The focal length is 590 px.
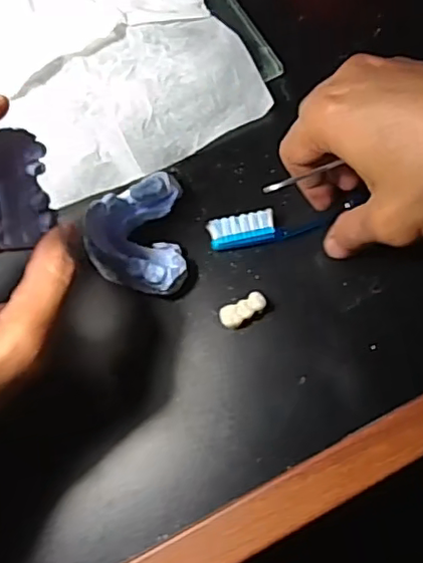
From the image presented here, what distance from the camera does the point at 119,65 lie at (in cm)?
37.1

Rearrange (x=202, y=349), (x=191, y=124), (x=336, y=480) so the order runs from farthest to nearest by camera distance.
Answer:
(x=191, y=124) → (x=202, y=349) → (x=336, y=480)

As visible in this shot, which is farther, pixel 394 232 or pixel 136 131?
pixel 136 131

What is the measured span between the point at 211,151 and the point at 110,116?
6.4 centimetres

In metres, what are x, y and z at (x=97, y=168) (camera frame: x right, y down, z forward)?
(-0.066, -0.068, 0.357)

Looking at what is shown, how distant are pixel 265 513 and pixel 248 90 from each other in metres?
0.236

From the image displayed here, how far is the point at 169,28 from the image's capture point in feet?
1.207

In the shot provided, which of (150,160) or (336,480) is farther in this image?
(150,160)

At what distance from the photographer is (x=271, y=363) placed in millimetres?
319

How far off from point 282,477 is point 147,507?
6.6 cm

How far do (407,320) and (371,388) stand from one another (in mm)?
44

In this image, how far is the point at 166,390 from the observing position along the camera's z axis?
0.323 metres

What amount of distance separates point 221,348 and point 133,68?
183 mm

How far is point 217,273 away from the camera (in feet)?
1.112

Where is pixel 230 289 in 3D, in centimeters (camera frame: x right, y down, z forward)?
(1.2, 0.4, 33.4)

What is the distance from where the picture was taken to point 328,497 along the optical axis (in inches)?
11.57

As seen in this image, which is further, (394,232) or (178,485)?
(178,485)

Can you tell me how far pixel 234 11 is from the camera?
0.383 meters

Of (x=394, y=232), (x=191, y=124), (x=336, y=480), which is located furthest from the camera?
(x=191, y=124)

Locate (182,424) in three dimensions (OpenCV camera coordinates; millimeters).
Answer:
(-13, 70, 318)

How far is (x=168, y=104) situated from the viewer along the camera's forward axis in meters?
0.358

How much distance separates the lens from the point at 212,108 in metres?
0.362

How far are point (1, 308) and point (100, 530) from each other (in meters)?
0.126
